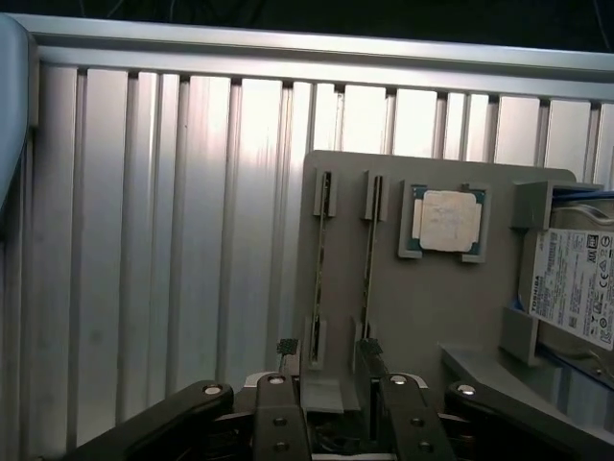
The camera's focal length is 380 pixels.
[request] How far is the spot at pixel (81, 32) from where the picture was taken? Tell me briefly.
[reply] It's roughly 28.6 centimeters from the lens.
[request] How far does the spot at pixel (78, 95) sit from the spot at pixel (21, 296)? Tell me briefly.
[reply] Straight line: 16.6 centimeters.
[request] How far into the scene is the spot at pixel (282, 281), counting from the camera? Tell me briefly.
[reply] Its depth is about 29.6 centimeters.
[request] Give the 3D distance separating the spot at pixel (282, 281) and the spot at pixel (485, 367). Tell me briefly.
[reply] 15.7 centimeters or so.
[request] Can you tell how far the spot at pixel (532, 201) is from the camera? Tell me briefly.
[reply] 26.2 centimeters.
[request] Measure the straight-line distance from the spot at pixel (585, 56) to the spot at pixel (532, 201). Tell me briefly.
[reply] About 12.8 centimeters.
